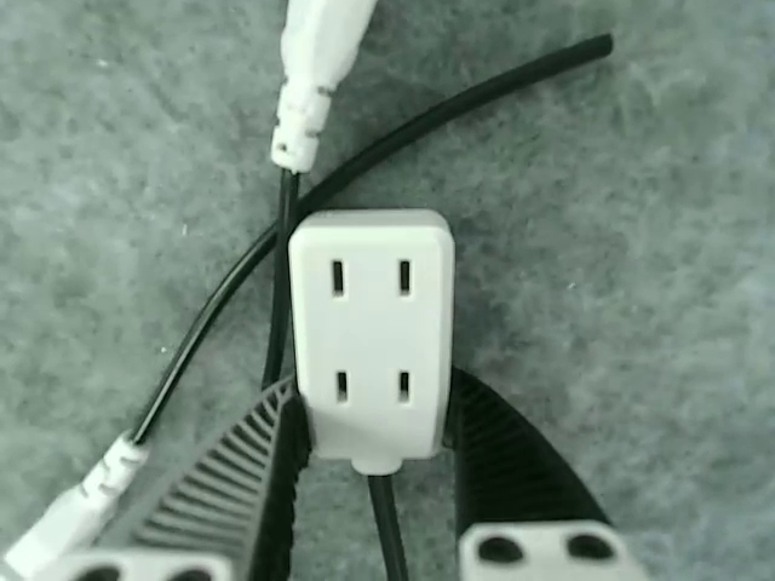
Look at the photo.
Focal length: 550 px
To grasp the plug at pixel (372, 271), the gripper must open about 28 mm.
